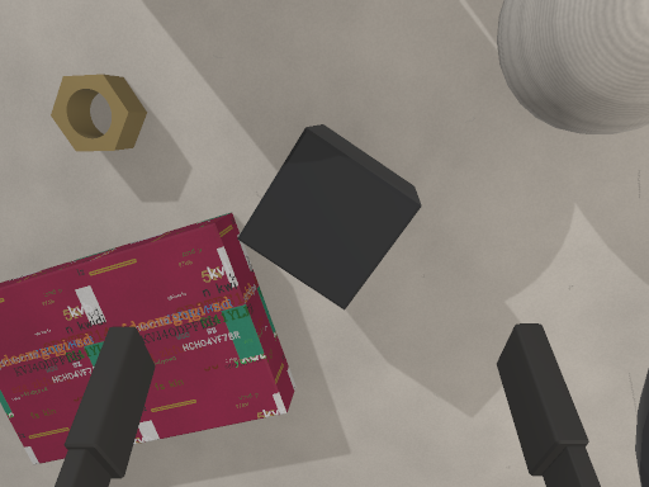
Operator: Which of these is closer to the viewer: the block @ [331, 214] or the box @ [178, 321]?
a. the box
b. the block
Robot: b.
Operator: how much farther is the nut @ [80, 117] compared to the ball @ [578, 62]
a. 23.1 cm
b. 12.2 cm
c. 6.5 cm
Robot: c.
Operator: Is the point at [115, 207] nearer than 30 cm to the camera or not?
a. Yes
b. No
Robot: a.
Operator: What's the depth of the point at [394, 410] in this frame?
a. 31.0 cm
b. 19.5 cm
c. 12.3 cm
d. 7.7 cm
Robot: b.
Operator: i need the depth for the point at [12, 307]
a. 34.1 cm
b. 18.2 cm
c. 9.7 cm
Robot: b.
